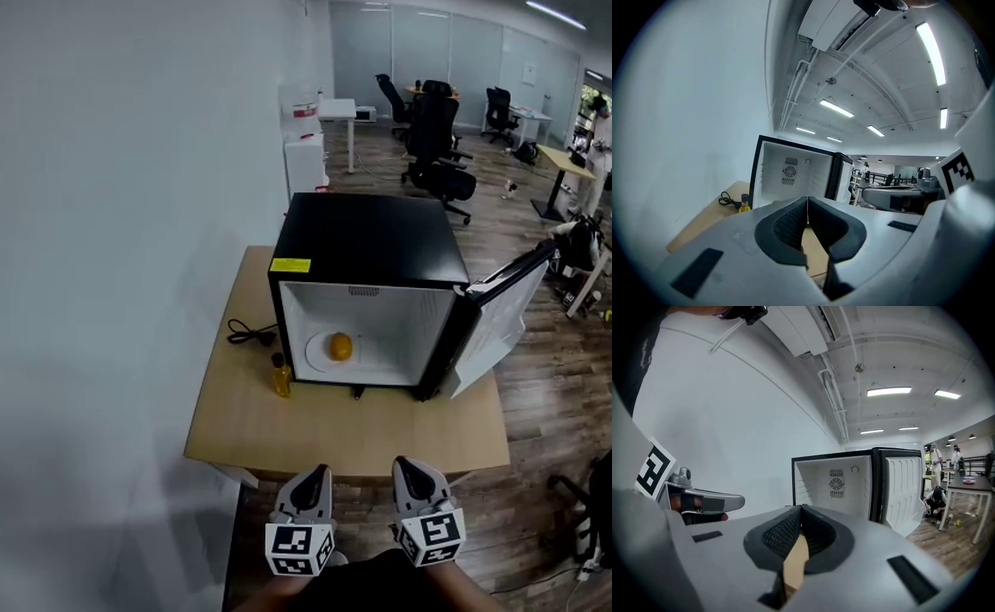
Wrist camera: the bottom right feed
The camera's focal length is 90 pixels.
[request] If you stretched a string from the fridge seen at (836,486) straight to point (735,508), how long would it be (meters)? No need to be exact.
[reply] About 0.54 m apart.
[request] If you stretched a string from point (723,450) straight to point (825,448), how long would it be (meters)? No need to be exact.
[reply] About 2.00 m apart.
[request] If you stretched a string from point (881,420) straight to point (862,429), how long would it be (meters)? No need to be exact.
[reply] About 0.97 m apart.
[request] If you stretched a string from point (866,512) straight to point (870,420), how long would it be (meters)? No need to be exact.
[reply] About 4.58 m apart.
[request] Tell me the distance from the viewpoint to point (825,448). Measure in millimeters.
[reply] Looks like 2149 mm.
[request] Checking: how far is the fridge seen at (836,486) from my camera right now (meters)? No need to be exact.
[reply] I'd say 0.54 m.
